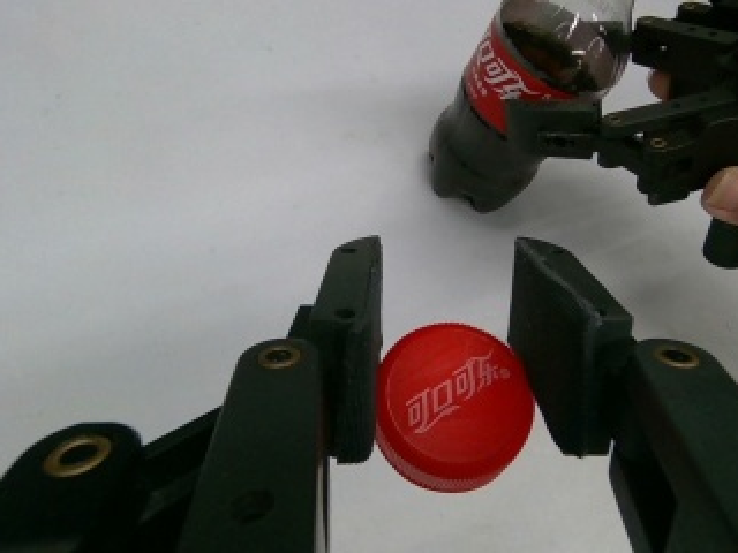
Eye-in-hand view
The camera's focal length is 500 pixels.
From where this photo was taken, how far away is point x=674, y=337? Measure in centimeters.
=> approx. 28.6 centimeters
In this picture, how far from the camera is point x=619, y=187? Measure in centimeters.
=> approx. 32.4 centimeters
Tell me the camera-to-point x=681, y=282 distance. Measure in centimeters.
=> approx. 30.5 centimeters
